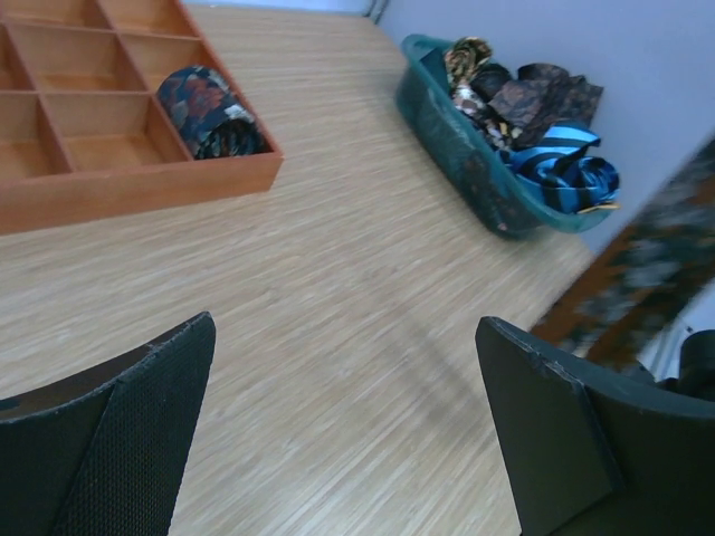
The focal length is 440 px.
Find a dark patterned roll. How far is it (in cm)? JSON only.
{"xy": [217, 128], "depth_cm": 36.1}
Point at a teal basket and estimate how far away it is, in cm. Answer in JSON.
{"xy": [485, 183], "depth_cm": 56.6}
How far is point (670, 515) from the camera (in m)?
0.065
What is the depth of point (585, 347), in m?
0.302
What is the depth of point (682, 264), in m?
0.260
